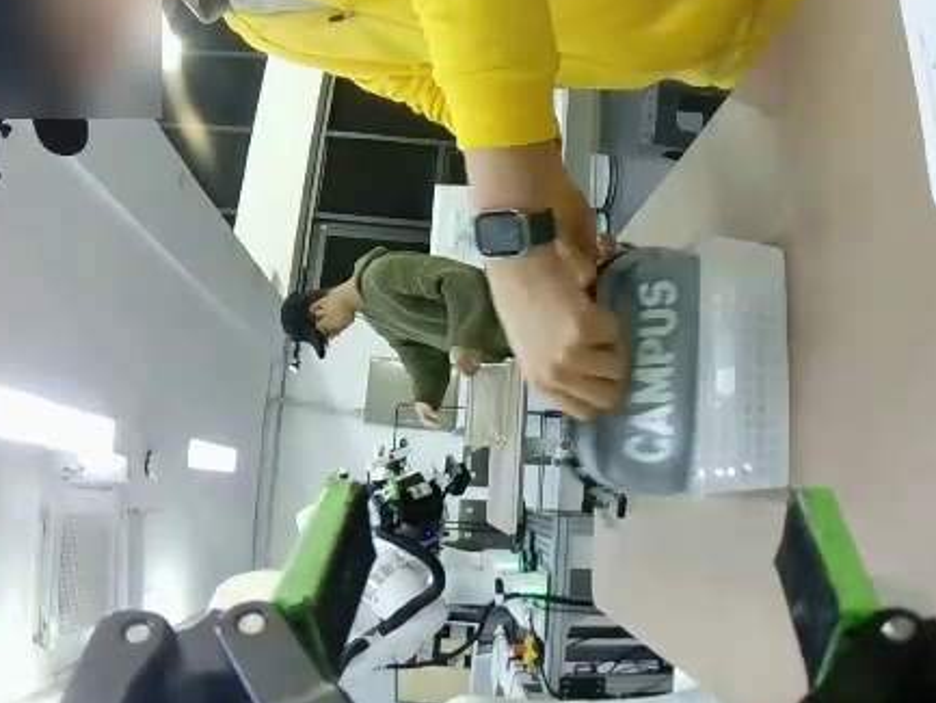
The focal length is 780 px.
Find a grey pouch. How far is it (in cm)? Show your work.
Pixel: (636, 448)
Edges: (628, 492), (650, 249)
Size in pixels = √((650 − 628)² + (492 − 249)²) = 244 px
Real size ≈ 20.1 cm
Distance = focal length × real size / size in pixels = 780 × 20.1 / 244 = 64.3 cm
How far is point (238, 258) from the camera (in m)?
4.449
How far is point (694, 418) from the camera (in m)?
0.597
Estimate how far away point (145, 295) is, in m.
3.166
